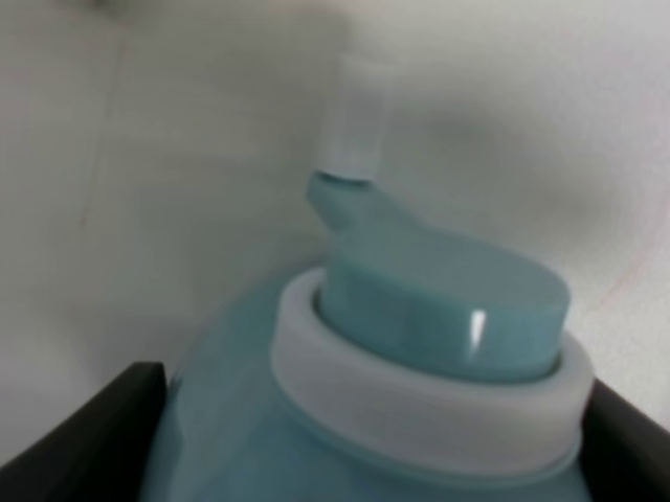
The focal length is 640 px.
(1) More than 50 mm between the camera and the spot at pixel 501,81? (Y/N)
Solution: Y
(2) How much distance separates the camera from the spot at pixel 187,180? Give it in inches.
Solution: approximately 5.0 in
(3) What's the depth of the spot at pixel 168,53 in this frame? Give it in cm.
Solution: approximately 12.1 cm
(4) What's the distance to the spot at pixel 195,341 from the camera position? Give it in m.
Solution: approximately 0.136 m
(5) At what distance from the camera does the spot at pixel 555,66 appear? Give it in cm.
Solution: approximately 11.7 cm
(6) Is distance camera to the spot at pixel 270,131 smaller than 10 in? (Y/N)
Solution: Y
